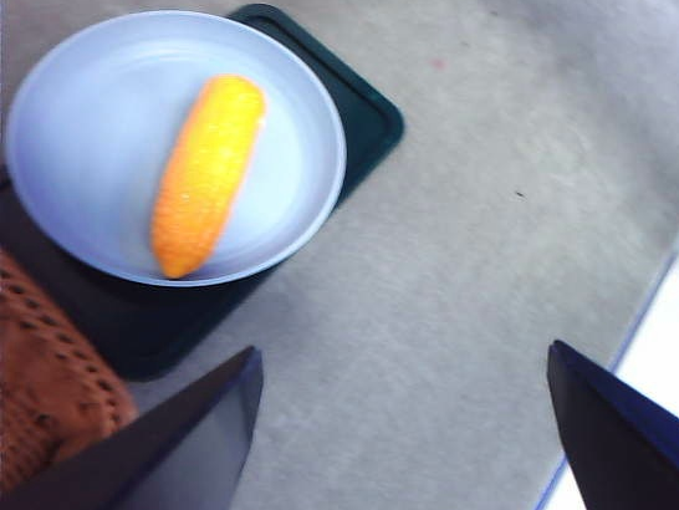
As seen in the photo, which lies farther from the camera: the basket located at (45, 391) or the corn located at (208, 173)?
The corn.

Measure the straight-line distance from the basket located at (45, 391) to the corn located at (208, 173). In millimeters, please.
146mm.

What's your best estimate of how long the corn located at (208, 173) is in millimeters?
144mm.

